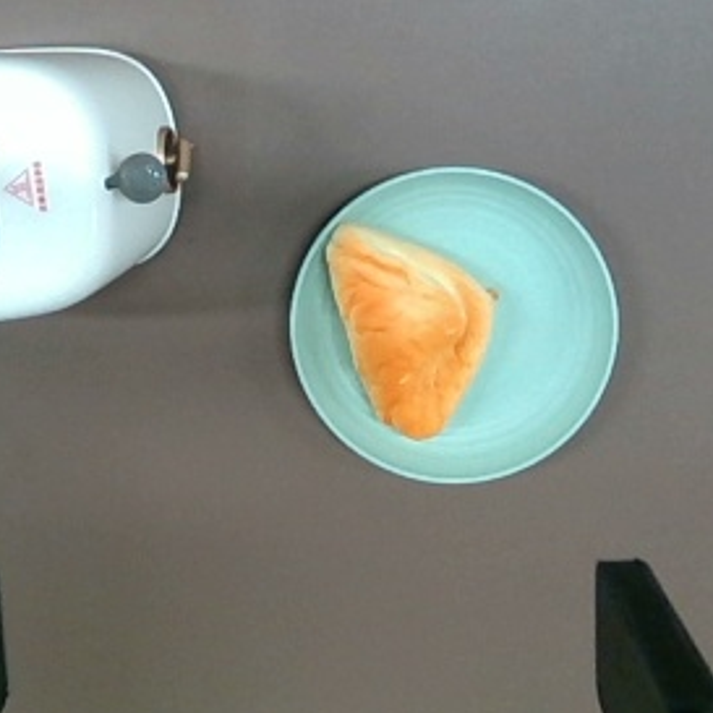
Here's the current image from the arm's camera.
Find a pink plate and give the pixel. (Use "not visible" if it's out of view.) not visible
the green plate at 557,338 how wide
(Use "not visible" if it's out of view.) 8.0 in
